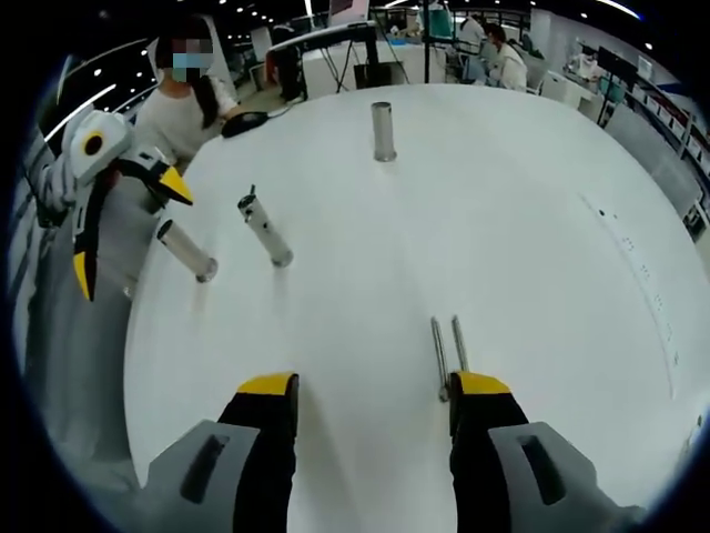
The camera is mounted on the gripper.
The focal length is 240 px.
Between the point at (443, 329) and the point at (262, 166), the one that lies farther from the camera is the point at (262, 166).
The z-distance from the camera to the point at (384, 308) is 14.8 centimeters.
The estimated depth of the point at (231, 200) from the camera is 23.6 centimeters.
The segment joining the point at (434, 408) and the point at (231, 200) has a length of 28.2 centimeters.
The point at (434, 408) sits 11.2 centimeters from the camera.
